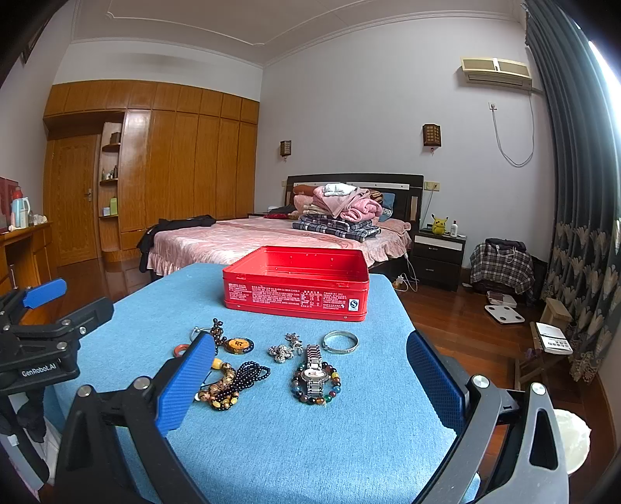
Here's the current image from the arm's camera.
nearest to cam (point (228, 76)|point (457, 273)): Point (457, 273).
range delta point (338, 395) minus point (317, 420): 0.032 metres.
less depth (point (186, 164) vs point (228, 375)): Point (228, 375).
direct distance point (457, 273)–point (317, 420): 2.026 metres.
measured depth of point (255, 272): 0.527 metres.
